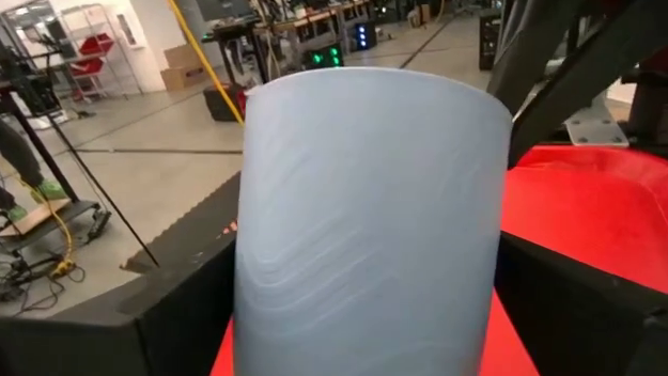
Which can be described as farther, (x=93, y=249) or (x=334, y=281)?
(x=93, y=249)

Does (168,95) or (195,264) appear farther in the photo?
(168,95)

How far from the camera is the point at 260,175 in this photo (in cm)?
8.4

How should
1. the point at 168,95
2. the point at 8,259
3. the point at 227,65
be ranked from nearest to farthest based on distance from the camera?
the point at 8,259
the point at 227,65
the point at 168,95

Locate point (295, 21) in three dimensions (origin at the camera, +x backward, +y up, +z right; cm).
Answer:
(-422.5, 202.4, -46.9)

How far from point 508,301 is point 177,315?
8.4 cm

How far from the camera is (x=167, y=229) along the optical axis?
213.7 centimetres

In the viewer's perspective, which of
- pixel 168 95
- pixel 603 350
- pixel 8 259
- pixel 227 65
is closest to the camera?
pixel 603 350

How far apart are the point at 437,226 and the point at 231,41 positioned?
4.529m

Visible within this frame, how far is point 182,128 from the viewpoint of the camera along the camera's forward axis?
3.975 meters

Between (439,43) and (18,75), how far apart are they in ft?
14.952

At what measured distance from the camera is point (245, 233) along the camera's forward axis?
0.087 metres

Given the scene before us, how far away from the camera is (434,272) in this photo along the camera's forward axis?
76 millimetres

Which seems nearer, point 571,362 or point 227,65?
point 571,362

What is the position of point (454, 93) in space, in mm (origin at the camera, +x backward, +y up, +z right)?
(-74, 20, 26)

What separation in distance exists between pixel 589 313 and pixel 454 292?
2.6 cm

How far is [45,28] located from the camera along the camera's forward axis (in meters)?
5.085

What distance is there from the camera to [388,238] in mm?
74

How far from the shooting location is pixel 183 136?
3725 millimetres

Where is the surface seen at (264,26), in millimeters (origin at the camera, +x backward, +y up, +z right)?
(-4028, 1881, -807)

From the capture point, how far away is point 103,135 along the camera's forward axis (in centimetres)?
438.7

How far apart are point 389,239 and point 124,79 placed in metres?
6.865

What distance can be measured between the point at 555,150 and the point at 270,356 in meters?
0.403
